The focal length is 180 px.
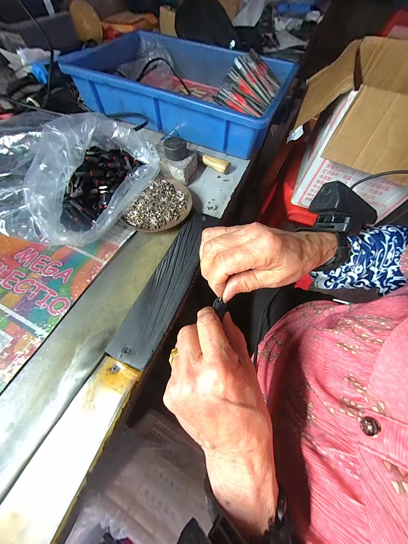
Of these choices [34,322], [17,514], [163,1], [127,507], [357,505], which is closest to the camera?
[357,505]

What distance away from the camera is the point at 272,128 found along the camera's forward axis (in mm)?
1405

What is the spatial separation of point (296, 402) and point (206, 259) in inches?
7.53

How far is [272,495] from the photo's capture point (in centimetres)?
12.0

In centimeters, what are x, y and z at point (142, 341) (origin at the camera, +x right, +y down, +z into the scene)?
(-6.8, 7.7, 20.1)

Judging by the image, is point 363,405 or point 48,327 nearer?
point 363,405

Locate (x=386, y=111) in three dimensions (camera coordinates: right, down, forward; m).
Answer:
(0.297, -0.261, 0.294)

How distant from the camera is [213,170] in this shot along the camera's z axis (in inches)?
13.72

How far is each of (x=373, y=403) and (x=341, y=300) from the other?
26.3 centimetres

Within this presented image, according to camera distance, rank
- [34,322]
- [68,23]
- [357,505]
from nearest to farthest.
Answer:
[357,505]
[34,322]
[68,23]

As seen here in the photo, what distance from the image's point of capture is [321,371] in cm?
20.1

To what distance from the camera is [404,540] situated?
0.100 meters

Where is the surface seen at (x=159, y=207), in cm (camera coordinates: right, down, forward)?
(-6.9, -10.0, 28.0)

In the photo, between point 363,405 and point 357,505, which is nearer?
point 357,505

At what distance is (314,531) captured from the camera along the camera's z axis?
13.5 cm

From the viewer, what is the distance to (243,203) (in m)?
1.242

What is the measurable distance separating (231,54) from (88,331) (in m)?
0.668

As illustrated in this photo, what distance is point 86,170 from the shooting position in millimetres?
285

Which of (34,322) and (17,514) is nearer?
(17,514)

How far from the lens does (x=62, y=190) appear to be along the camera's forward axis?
266 millimetres

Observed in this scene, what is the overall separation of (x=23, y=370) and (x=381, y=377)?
0.339m

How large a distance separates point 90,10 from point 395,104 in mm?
728

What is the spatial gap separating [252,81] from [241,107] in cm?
5.7
